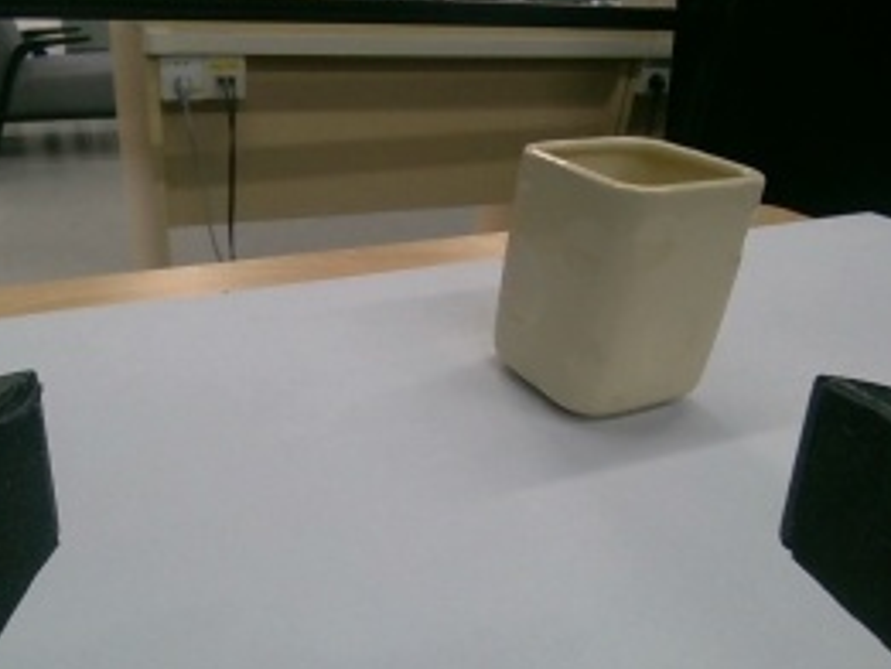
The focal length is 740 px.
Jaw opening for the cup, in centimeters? ~9.8 centimeters.
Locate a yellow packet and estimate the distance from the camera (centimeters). Not in frame.
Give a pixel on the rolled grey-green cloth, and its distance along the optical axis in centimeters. Not in view.
